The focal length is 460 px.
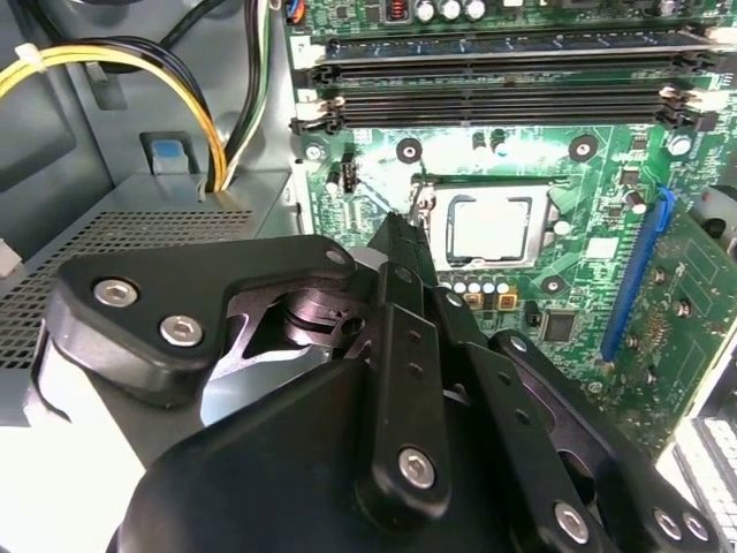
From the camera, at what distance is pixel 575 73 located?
0.180 m

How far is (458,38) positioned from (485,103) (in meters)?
0.029

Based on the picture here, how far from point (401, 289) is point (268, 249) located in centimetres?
3.6

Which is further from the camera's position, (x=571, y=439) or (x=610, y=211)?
(x=610, y=211)

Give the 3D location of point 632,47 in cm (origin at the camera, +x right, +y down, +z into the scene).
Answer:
(8.6, -7.3, 14.6)

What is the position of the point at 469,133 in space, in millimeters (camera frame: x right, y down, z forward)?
(44, -61, 198)

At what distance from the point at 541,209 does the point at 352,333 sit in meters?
0.134

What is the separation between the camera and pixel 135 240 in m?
0.185

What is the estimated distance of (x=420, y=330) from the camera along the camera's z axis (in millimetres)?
101

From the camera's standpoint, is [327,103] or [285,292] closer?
[285,292]

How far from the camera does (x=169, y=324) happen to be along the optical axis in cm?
7.4

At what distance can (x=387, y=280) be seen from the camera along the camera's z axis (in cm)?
12.1

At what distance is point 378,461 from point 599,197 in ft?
0.626

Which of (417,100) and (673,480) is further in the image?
(673,480)

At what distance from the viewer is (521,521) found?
0.068 m

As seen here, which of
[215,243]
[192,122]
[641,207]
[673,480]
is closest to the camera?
[215,243]

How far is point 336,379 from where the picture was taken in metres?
0.085

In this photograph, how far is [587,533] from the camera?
2.61 inches

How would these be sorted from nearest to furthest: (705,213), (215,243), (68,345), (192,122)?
(68,345), (215,243), (705,213), (192,122)

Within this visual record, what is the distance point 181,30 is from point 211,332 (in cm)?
16.9

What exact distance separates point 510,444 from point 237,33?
19.2 centimetres

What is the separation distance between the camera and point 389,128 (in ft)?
0.660

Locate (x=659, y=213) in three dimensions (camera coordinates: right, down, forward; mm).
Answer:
(127, -26, 197)
